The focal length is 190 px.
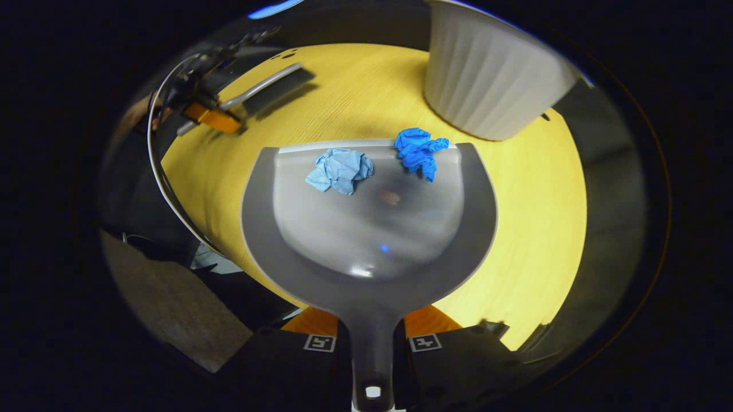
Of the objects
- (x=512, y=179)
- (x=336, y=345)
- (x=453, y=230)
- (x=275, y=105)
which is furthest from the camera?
(x=275, y=105)

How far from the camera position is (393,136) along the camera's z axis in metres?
0.237

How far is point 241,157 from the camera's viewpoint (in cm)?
24.7

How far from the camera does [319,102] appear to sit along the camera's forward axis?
0.854ft

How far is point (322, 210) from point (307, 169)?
0.179 feet

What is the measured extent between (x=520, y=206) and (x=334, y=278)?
265 mm

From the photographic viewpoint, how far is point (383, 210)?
168 mm

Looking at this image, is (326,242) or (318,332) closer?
(318,332)

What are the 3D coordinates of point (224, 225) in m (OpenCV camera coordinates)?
(-0.225, 0.026, 0.221)

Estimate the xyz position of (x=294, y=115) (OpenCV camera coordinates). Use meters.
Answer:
(-0.127, -0.185, 0.258)

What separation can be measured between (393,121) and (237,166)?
10.48 inches

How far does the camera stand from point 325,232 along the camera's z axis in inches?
6.47

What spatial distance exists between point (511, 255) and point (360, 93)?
0.374 metres

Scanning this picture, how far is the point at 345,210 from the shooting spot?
0.559ft

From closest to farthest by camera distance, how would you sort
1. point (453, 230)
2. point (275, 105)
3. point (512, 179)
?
point (453, 230), point (512, 179), point (275, 105)

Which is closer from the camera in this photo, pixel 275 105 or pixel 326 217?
pixel 326 217

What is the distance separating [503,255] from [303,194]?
0.846 ft

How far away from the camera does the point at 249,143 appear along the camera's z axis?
0.828 feet

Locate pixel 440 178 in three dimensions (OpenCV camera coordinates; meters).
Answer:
(0.073, -0.037, 0.172)

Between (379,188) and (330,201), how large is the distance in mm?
50

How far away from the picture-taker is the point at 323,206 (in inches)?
6.79

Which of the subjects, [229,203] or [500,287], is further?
[229,203]

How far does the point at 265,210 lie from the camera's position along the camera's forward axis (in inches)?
6.20
